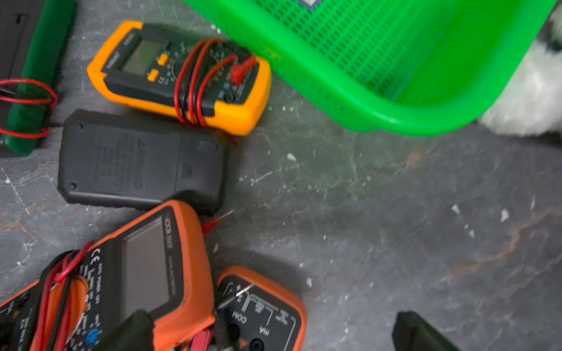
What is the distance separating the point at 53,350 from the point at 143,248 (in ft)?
0.217

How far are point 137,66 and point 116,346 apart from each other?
192 millimetres

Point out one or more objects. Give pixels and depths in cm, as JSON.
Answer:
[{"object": "orange multimeter", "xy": [150, 275], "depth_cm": 15.3}, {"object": "yellow multimeter", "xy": [178, 72], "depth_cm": 19.7}]

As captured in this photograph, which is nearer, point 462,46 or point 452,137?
point 462,46

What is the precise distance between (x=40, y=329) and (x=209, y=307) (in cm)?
9.3

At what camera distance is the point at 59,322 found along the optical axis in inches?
5.71

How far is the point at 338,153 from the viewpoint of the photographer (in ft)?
0.793

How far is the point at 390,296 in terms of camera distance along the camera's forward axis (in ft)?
0.721

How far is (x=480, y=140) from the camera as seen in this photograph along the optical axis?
10.05 inches

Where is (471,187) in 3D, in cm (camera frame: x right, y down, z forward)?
(18.3, 1.1, 24.4)

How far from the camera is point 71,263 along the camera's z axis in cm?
16.2

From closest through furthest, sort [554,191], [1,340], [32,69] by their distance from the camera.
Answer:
[1,340] → [32,69] → [554,191]

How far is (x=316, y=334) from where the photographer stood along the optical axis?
0.690 ft

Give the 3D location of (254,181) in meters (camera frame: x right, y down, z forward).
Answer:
(-0.025, 0.005, 0.230)

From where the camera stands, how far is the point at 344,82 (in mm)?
150

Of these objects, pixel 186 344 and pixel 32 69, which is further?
pixel 32 69

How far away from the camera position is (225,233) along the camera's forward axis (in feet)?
0.723

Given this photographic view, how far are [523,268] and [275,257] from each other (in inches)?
8.98
